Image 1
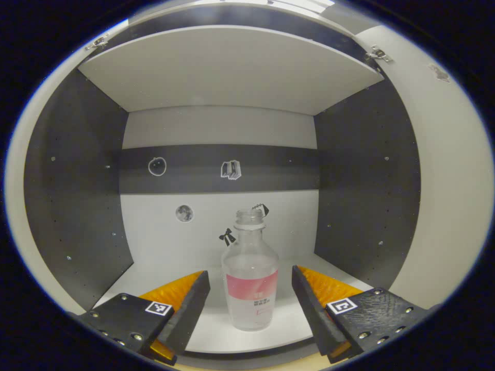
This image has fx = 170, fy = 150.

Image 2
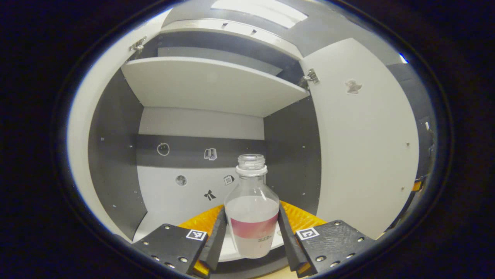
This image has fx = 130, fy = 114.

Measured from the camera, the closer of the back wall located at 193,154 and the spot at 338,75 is the spot at 338,75.
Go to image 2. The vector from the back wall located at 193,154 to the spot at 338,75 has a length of 54.4 centimetres.
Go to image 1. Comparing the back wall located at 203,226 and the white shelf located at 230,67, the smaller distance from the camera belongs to the white shelf.
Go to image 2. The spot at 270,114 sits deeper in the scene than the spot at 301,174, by 17.1 centimetres.
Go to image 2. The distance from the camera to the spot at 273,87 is 32.6 centimetres.
